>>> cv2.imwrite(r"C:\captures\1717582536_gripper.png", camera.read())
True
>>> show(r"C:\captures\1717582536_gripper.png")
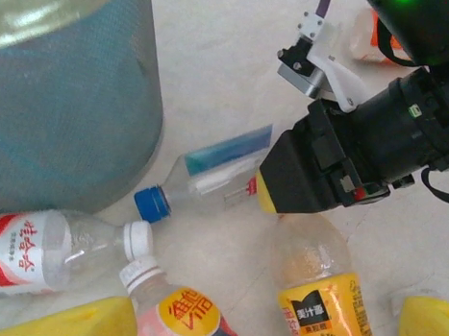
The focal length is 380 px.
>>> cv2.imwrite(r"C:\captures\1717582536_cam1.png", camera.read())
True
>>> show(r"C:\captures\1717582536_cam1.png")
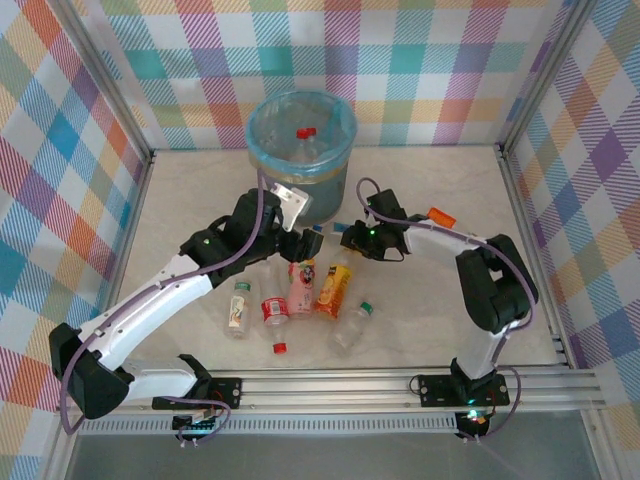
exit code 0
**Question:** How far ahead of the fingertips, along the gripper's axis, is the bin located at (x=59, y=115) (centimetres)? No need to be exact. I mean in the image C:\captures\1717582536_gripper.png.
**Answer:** 15

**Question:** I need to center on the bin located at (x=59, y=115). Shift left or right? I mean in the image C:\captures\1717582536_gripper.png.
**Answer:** left

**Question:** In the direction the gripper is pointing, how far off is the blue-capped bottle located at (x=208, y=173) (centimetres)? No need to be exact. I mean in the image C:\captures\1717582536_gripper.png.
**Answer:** 24

